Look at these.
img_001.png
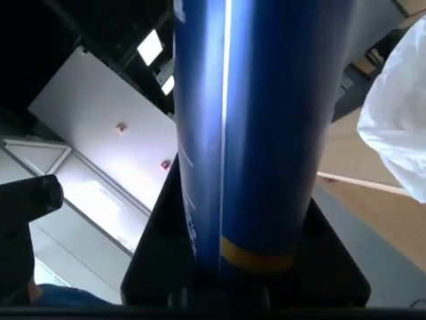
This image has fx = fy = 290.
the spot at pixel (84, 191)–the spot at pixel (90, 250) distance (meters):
0.81
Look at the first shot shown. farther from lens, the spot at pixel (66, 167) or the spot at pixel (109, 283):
spot at pixel (66, 167)
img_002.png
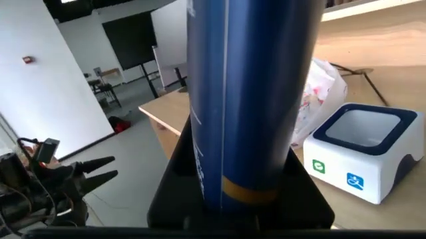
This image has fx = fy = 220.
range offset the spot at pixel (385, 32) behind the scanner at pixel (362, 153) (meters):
0.31
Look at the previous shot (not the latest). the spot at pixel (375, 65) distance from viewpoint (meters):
0.92
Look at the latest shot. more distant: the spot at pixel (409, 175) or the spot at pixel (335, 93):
spot at pixel (335, 93)
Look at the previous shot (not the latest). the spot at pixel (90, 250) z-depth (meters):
2.18
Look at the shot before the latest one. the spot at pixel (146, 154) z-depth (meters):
3.00
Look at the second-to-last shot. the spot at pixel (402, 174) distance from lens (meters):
0.38
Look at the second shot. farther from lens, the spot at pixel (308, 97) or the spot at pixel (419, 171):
spot at pixel (308, 97)
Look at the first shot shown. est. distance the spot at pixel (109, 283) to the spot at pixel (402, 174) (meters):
2.24
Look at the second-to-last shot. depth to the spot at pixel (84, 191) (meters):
2.82
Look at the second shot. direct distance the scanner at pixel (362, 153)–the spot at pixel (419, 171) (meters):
0.09
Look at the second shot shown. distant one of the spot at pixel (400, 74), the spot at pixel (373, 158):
spot at pixel (400, 74)
